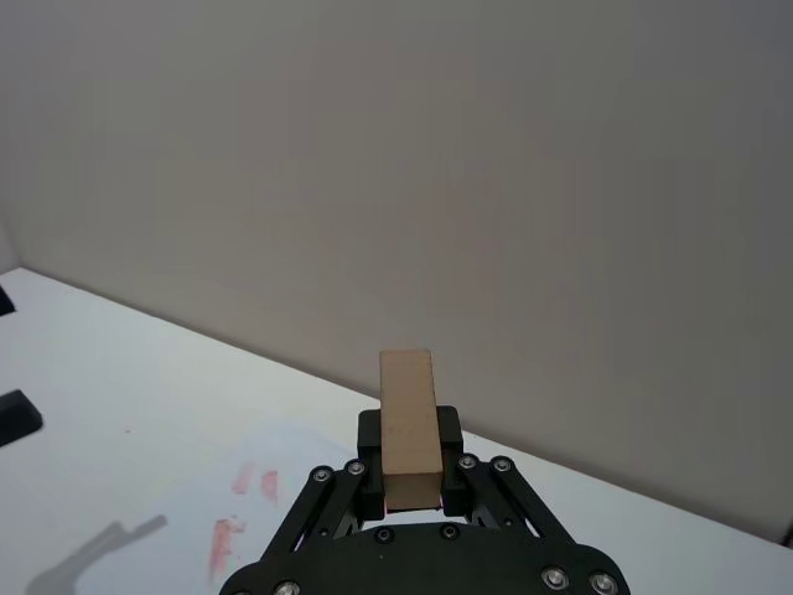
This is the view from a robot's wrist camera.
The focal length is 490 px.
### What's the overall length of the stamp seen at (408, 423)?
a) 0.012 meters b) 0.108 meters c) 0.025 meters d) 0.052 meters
d

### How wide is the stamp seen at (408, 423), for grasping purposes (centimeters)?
1.8 centimeters

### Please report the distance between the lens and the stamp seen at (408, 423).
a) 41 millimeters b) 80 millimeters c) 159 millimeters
c

